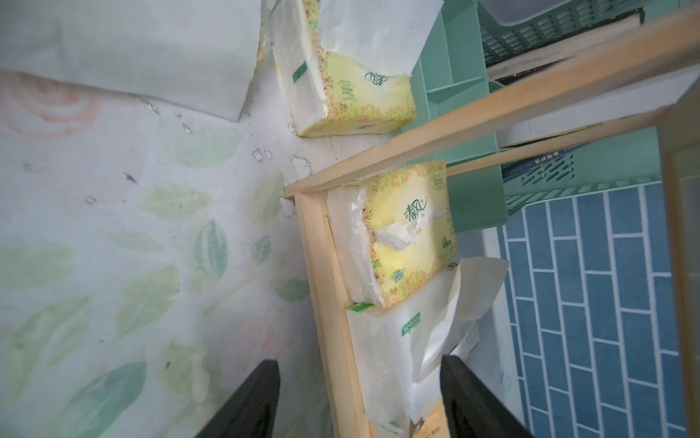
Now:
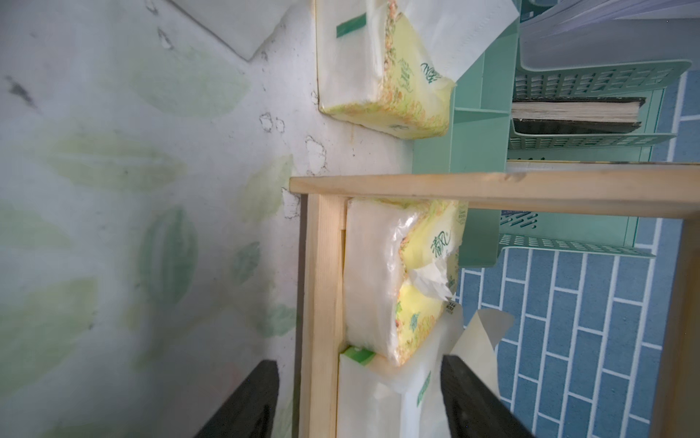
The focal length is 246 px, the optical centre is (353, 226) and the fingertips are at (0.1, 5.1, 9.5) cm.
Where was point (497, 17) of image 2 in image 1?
[426, 11]
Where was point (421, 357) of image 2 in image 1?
[409, 302]
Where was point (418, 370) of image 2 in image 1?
[402, 310]
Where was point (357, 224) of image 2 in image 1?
[334, 209]
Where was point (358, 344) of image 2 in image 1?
[359, 301]
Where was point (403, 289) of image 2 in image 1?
[378, 249]
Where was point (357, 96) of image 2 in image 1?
[315, 117]
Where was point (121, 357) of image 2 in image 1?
[196, 308]
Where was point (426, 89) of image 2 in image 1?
[376, 91]
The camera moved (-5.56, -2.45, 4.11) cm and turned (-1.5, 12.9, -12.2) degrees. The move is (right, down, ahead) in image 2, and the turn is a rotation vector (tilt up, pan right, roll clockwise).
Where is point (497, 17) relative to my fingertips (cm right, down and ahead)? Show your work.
Match in image 1: (426, 11)
Lens distortion: small
With the camera's turn undone = (426, 11) rotated by (1.5, -12.9, 12.2) degrees = (412, 27)
Disparity in x = 412 − 497 = -85 px
Pixels from centre = 412 − 353 = 59 px
Depth = (focal length × move right − pixels from centre × move ahead) ÷ disparity = (246 × (-5.56) − 59 × 4.11) ÷ (-85) = (-1367.76 − 242.49) ÷ (-85) = -1610.25 ÷ (-85) = 18.9 cm
Right of the camera ≈ 11.0 cm
Down from the camera ≈ -15.0 cm
From the fingertips = (right, down, depth) − fingertips = (11.0, -15.0, 18.9) − (0.1, 5.1, 9.5) = (10.9, -20.1, 9.4) cm
Between the fingers? no
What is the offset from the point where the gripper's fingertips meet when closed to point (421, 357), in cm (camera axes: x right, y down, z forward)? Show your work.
Match in image 1: (409, 302)
Lens distortion: small
With the camera's turn undone = (409, 302) rotated by (1.5, -12.9, 12.2) degrees = (337, 298)
Disparity in x = 337 − 421 = -84 px
Pixels from centre = 337 − 353 = -16 px
Depth = (focal length × move right − pixels from centre × move ahead) ÷ disparity = (246 × (-5.56) − (-16) × 4.11) ÷ (-84) = (-1367.76 − (-65.76)) ÷ (-84) = -1302 ÷ (-84) = 15.5 cm
Right of the camera ≈ 4.3 cm
Down from the camera ≈ 7.6 cm
From the fingertips = (right, down, depth) − fingertips = (4.3, 7.6, 15.5) − (0.1, 5.1, 9.5) = (4.2, 2.5, 6.0) cm
Between the fingers? no
